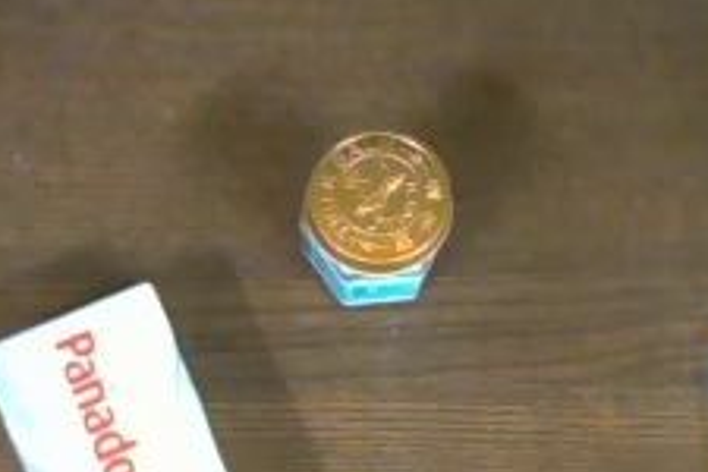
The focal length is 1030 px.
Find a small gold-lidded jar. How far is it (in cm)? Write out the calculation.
Location: (379, 193)
Opposite edges: (303, 218), (451, 218)
Span in pixels = 451 - 303 = 148 px
True span ~ 4.0 cm
Depth = focal length * true span / span in pixels = 1030 * 4.0 / 148 = 27.8 cm
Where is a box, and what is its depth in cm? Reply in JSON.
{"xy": [92, 382], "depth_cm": 27.6}
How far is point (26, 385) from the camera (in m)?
0.275
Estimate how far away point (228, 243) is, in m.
0.321
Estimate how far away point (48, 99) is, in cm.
32.7
